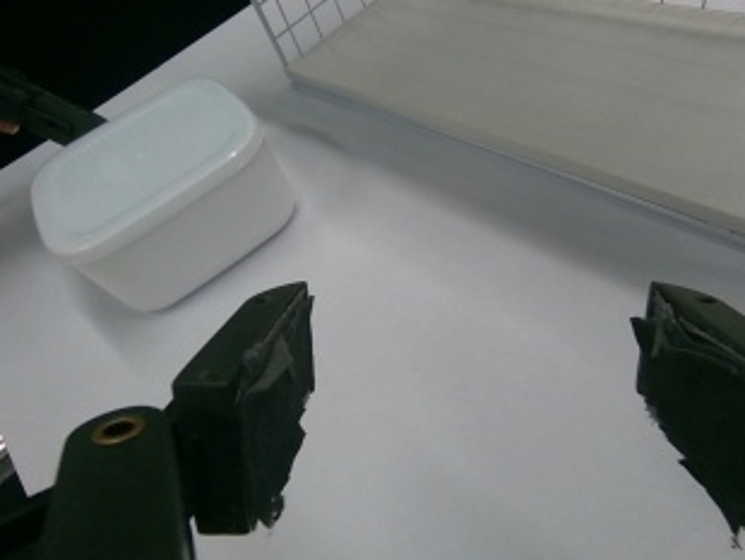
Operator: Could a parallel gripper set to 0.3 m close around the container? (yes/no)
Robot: Yes
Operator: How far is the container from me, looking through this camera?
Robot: Somewhere near 0.271 m.
